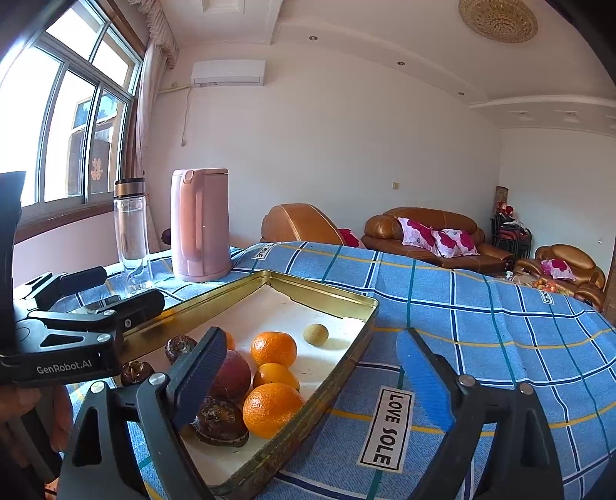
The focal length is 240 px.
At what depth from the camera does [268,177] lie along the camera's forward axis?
2359mm

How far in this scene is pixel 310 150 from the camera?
236.9 cm

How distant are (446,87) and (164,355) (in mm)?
4056

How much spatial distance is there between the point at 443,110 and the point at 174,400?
156.13 inches

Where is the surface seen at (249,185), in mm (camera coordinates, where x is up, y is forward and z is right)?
(840, 2336, -649)

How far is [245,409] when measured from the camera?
0.460ft

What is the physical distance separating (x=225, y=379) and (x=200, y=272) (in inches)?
12.77

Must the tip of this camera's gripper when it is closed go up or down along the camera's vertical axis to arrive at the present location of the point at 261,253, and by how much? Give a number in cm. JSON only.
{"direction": "up", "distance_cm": 6.1}

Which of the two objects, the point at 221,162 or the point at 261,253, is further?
the point at 221,162

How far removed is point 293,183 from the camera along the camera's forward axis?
8.027ft

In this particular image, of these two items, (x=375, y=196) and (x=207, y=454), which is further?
(x=375, y=196)

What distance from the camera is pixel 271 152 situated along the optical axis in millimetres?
2276

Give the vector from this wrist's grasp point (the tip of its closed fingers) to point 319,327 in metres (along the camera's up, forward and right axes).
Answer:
(-0.036, 0.141, 0.009)

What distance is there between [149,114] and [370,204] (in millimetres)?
2647

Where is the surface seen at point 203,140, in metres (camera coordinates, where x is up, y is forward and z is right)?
(1.303, 2.043, -1.128)

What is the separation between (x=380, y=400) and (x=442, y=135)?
12.060ft

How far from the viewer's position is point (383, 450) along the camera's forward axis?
0.137 m

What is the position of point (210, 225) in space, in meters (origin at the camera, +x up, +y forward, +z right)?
(0.075, 0.425, -0.195)

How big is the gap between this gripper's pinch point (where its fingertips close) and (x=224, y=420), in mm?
95

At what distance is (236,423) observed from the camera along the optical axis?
13.4 cm

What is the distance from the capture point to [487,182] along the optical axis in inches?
122.53

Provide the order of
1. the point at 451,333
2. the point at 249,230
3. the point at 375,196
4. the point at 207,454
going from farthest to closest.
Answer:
the point at 375,196, the point at 249,230, the point at 451,333, the point at 207,454

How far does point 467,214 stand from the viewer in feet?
10.281

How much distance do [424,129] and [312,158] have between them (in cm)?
169.2

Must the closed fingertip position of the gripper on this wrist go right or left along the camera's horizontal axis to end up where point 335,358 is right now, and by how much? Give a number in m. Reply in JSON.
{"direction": "right", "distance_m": 0.026}

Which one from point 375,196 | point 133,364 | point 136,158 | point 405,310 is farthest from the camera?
point 375,196

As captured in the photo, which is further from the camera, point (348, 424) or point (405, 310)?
point (405, 310)
